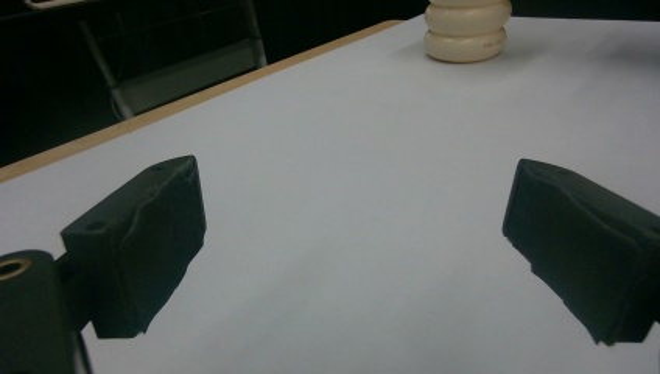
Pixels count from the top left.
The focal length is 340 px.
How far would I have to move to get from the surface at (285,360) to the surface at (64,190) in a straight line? roughly 10.6 in
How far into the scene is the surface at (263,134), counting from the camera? roughly 13.5 in
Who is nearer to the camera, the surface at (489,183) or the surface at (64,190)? the surface at (489,183)
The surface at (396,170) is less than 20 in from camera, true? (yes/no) yes
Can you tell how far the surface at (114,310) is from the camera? roughly 2.6 in
